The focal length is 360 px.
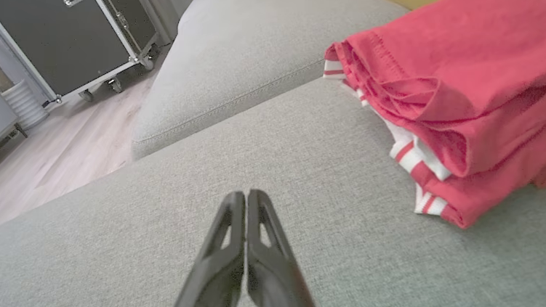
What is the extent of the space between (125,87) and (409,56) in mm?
2769

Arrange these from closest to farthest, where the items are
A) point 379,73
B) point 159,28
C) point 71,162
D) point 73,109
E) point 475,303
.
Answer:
point 475,303, point 379,73, point 71,162, point 73,109, point 159,28

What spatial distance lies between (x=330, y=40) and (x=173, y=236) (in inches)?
17.89

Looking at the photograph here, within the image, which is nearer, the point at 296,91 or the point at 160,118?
the point at 296,91

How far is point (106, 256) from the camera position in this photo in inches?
10.46

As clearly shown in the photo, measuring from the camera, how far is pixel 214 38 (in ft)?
2.792

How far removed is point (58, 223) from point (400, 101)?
0.348 m

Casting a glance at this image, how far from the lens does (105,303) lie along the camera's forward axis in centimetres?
22.4

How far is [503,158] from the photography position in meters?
0.169

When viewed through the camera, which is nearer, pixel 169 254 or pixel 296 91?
pixel 169 254

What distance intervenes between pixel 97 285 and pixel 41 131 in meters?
3.043

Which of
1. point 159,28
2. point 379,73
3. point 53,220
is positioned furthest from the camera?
point 159,28

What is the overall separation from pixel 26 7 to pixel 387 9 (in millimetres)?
2539

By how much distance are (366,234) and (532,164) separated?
3.26 inches

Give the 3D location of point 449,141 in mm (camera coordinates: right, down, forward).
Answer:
(84, -5, 178)

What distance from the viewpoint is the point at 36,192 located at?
161.2cm

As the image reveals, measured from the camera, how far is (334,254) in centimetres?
19.5

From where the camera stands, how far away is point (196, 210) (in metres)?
0.271

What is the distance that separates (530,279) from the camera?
0.500 feet

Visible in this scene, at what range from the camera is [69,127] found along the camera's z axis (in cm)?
240.9

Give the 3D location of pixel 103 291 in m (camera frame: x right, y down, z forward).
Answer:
(-0.117, 0.096, 0.234)

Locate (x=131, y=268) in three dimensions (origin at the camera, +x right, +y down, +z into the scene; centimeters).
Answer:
(-10.1, 8.2, 24.2)

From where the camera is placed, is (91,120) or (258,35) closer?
(258,35)
